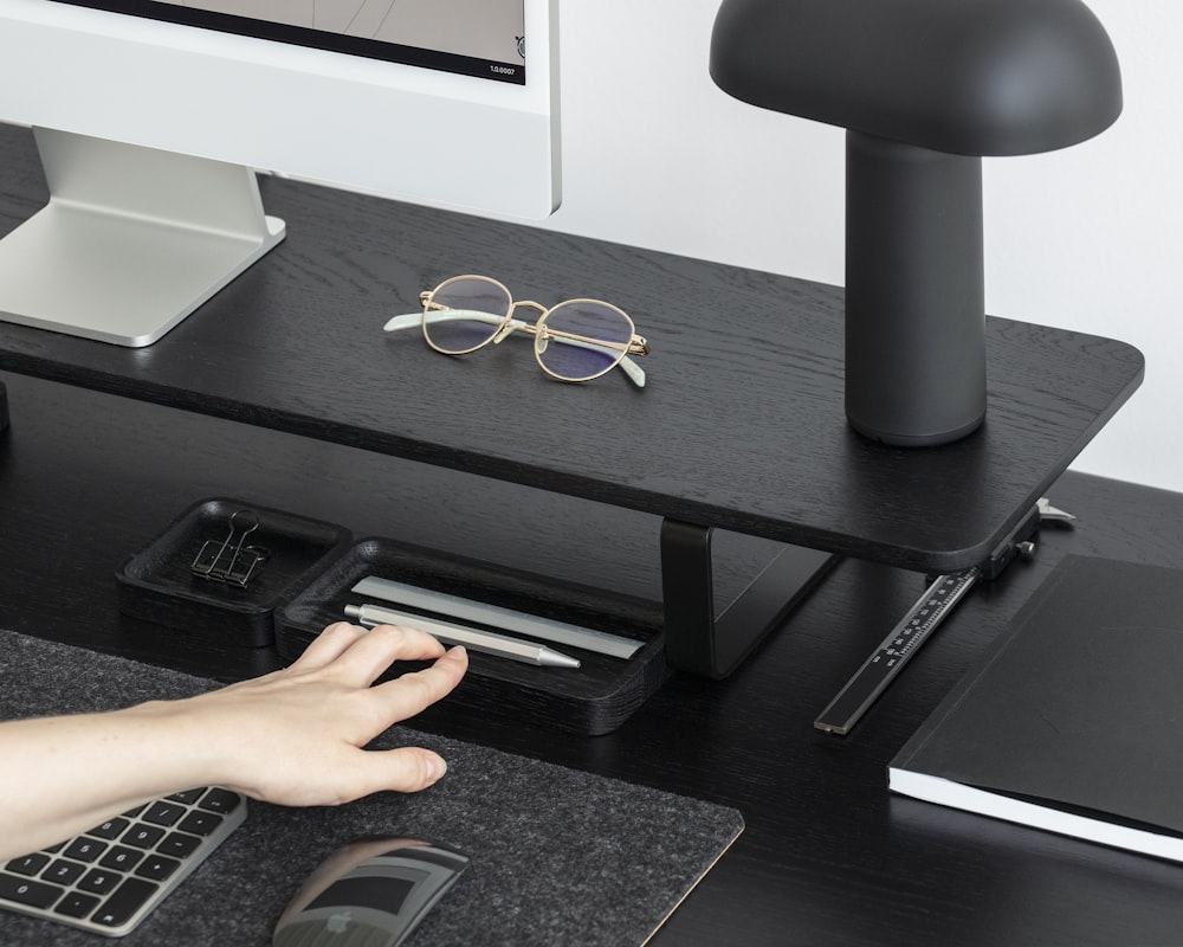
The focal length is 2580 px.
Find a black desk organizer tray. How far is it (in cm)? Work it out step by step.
Position in the image: (503, 676)
Edges: (311, 584), (663, 680)
Size in the image = sqrt((663 - 311)^2 + (680 - 584)^2) = 365 px
Real size ≈ 19.6 cm
Depth = focal length * real size / size in the image = 2580 * 19.6 / 365 = 138.5 cm
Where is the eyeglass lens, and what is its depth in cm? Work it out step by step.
Position in the image: (583, 339)
Edges: (538, 356), (629, 321)
Size in the image = sqrt((629 - 538)^2 + (356 - 321)^2) = 97 px
Real size ≈ 5.5 cm
Depth = focal length * real size / size in the image = 2580 * 5.5 / 97 = 146.3 cm
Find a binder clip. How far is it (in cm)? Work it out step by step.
Position in the image: (231, 553)
Edges: (208, 579), (258, 516)
Size in the image = sqrt((258 - 208)^2 + (579 - 516)^2) = 80 px
Real size ≈ 4.5 cm
Depth = focal length * real size / size in the image = 2580 * 4.5 / 80 = 145.1 cm
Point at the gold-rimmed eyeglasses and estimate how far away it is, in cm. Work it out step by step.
Position in the image: (554, 329)
Edges: (390, 320), (648, 353)
Size in the image = sqrt((648 - 390)^2 + (353 - 320)^2) = 260 px
Real size ≈ 14.7 cm
Depth = focal length * real size / size in the image = 2580 * 14.7 / 260 = 145.9 cm
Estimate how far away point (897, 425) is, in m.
1.333
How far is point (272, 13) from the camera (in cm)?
139.1
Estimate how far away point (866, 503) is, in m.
1.306
